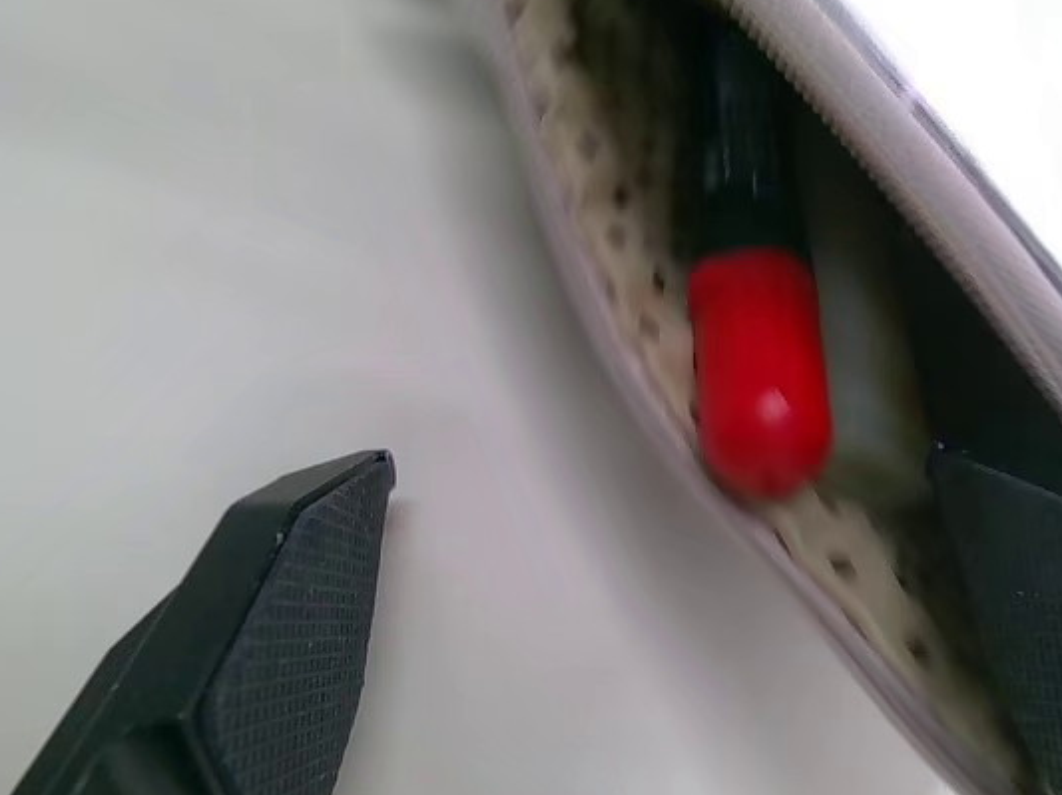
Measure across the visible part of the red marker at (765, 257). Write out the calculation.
Physical size ≈ 1.5 cm
Edge pixels: (695, 264), (804, 254)
Size in the image = sqrt((804 - 695)^2 + (264 - 254)^2) = 109 px
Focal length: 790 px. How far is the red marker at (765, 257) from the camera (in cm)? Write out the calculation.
Depth = focal length * physical size / size in the image = 790 * 1.5 / 109 = 10.9 cm
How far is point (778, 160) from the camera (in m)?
0.11
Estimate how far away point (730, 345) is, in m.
0.10
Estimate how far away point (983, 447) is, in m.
0.09
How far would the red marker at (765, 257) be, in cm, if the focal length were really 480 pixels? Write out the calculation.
Depth = focal length * physical size / size in the image = 480 * 1.5 / 109 = 6.6 cm
